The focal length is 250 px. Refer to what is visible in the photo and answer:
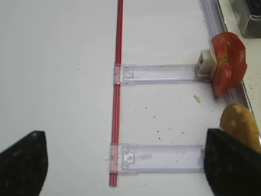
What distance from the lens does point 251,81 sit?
0.388 meters

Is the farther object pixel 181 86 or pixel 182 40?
pixel 182 40

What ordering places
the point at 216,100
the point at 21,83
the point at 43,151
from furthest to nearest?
the point at 21,83 → the point at 216,100 → the point at 43,151

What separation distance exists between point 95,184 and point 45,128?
11.1 cm

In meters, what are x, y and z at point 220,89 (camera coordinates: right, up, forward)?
(0.123, 0.011, 0.346)

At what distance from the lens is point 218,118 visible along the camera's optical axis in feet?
1.183

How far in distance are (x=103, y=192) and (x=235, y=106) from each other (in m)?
0.187

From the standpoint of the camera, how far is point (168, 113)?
1.207 feet

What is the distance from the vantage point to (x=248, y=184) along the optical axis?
8.5cm

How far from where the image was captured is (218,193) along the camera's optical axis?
0.357ft

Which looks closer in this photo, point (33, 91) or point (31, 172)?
point (31, 172)

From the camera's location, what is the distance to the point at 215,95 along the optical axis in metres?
0.381

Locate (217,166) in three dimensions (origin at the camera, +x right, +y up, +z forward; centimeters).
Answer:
(3.7, -2.9, 10.8)

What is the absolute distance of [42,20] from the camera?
0.485m

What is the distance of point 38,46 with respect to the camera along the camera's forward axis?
44.8 cm

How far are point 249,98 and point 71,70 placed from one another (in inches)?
10.91

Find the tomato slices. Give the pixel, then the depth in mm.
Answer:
(227, 62), 346 mm

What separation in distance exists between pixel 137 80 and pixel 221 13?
0.663ft
